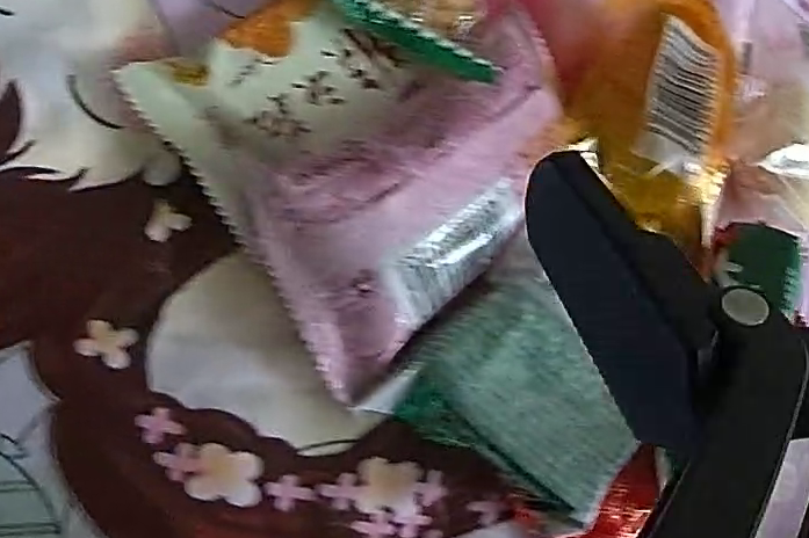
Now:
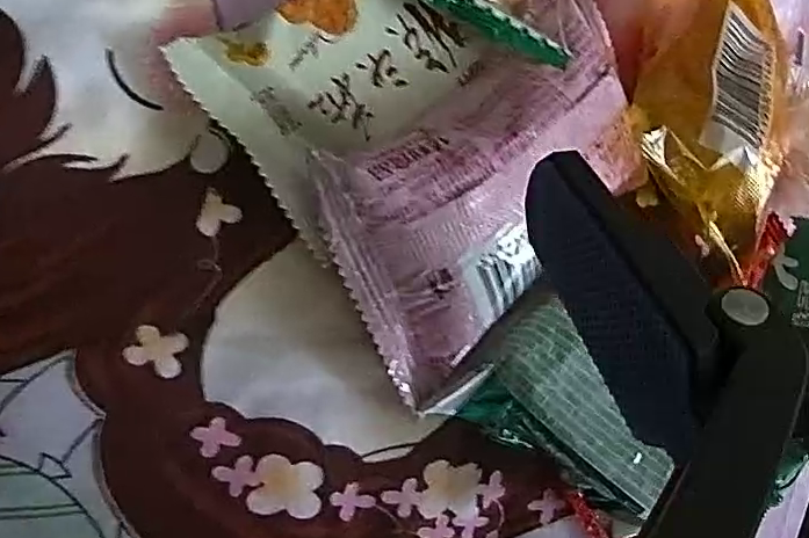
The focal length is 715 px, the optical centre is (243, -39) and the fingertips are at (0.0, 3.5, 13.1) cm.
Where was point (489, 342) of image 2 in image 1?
[417, 342]
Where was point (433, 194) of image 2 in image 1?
[352, 198]
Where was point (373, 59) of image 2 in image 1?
[310, 79]
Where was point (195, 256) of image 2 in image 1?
[144, 260]
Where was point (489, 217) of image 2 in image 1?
[408, 221]
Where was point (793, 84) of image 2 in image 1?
[740, 93]
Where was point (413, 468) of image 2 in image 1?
[350, 463]
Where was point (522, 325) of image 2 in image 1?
[447, 326]
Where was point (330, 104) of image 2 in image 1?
[268, 121]
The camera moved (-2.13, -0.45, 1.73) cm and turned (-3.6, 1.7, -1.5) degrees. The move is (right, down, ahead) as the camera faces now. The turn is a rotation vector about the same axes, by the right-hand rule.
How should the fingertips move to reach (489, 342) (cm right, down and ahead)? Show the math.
In image 1: (417, 342)
Lens distortion: too large to triangulate
Depth by eye ~ 13.9 cm
Right of the camera ~ 5.6 cm
Down from the camera ~ 8.7 cm
From the fingertips = (right, down, depth) - fingertips = (5.6, 8.7, 13.9) - (0.0, 3.5, 13.1) = (5.6, 5.2, 0.8) cm
Is that point where the fingertips would close? no
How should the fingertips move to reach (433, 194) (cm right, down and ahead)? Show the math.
In image 1: (352, 198)
Lens distortion: noticeable, but triangulation still works here
With the camera's turn undone = (352, 198) rotated by (3.6, -1.7, 1.5) degrees = (323, 151)
Parallax in x = 323 - 433 = -110 px
Pixels from centre = 323 - 243 = 80 px
Depth = (focal length * move right - pixels from centre * move ahead) / parallax = (715 * (-2.13) - 80 * 1.73) / (-110) = (-1522.95 - 138.4) / (-110) = -1661.35 / (-110) = 15.1 cm
Right of the camera ~ 4.3 cm
Down from the camera ~ 5.2 cm
From the fingertips = (right, down, depth) - fingertips = (4.3, 5.2, 15.1) - (0.0, 3.5, 13.1) = (4.3, 1.7, 2.0) cm
Is that point where the fingertips would close? no
